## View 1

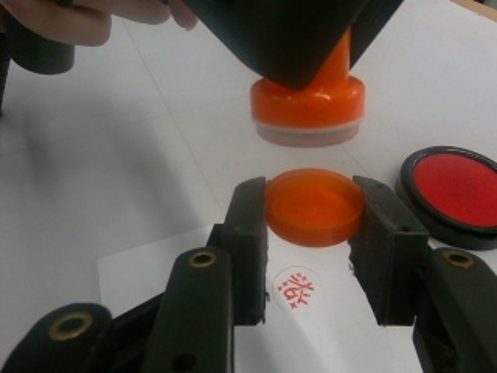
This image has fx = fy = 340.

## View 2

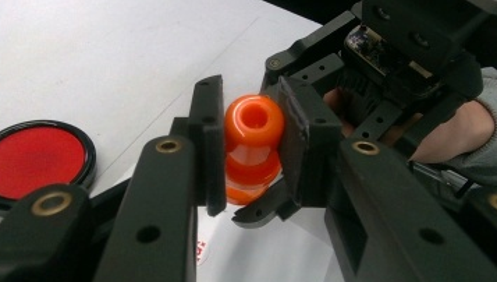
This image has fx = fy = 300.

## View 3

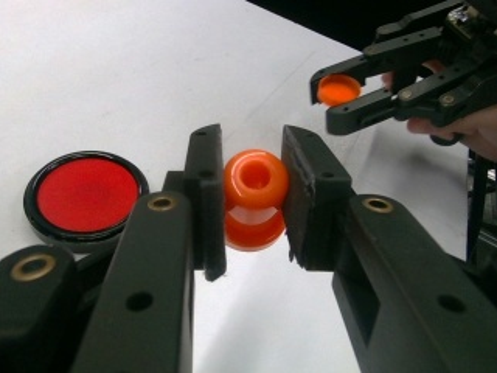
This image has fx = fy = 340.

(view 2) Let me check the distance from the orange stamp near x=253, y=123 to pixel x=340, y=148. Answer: 1.3 inches
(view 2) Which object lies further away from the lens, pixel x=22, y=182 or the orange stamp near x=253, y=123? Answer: pixel x=22, y=182
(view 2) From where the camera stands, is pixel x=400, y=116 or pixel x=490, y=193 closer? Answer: pixel x=490, y=193
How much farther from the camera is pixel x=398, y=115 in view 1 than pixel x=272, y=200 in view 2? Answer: 4.4 inches
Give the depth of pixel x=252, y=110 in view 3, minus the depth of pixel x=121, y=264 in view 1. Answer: 5.6 inches
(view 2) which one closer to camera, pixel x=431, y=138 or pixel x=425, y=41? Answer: pixel x=425, y=41
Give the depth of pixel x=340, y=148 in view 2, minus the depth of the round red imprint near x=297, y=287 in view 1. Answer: -3.1 inches
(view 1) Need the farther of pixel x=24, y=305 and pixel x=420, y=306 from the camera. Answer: pixel x=24, y=305
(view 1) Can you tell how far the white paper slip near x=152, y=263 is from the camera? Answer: 6.5 inches
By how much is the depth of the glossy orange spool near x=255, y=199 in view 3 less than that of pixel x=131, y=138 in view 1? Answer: 5.2 inches
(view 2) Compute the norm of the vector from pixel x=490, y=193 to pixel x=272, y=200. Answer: 3.1 inches
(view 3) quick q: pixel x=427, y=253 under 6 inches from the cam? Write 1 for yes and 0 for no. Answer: 1
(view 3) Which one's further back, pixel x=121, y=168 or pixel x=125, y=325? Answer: pixel x=121, y=168
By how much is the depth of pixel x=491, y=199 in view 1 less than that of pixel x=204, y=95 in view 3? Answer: 5.3 inches
